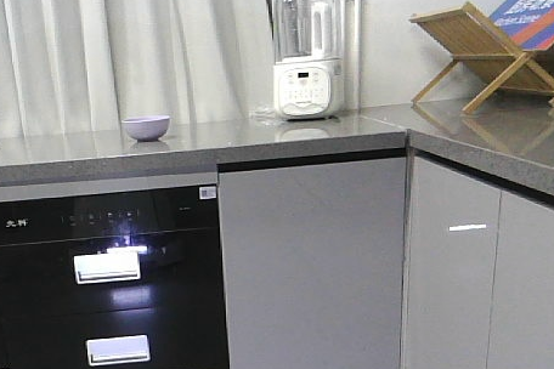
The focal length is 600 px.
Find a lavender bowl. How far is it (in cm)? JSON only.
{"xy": [150, 128], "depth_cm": 160.2}
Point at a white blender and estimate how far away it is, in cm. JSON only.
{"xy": [309, 84], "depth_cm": 173.2}
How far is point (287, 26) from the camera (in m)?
1.926
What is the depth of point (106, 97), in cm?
199.1
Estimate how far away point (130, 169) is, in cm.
143.5
